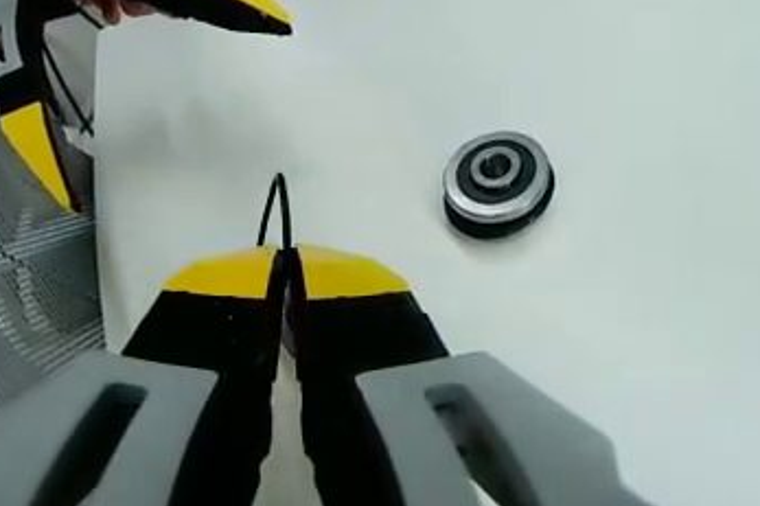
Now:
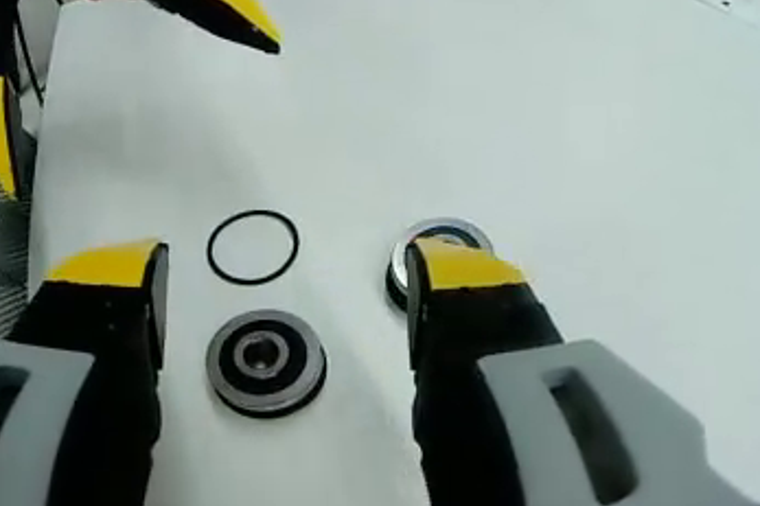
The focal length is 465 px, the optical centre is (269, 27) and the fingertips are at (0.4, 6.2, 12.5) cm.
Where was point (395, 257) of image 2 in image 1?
[449, 186]
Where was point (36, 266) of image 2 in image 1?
[106, 270]
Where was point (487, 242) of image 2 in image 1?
[538, 148]
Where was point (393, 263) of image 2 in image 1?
[449, 193]
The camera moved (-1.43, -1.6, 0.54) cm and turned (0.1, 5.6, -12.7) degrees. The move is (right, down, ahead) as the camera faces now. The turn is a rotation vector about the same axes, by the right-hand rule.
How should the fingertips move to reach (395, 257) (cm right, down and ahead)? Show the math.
Match in image 1: (449, 186)
Lens distortion: too large to triangulate
Depth: about 16.3 cm
Right of the camera: about 5.0 cm
Down from the camera: about 9.1 cm
Offset = (right, down, depth) - fingertips = (5.0, 9.1, 16.3) - (0.4, 6.2, 12.5) = (4.6, 2.9, 3.8) cm
Between the fingers? no
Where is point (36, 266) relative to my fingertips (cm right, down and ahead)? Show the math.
Match in image 1: (106, 270)
Lens distortion: too large to triangulate
Depth: about 20.0 cm
Right of the camera: about -12.4 cm
Down from the camera: about 12.7 cm
Offset = (right, down, depth) - fingertips = (-12.4, 12.7, 20.0) - (0.4, 6.2, 12.5) = (-12.8, 6.5, 7.5) cm
Between the fingers? no
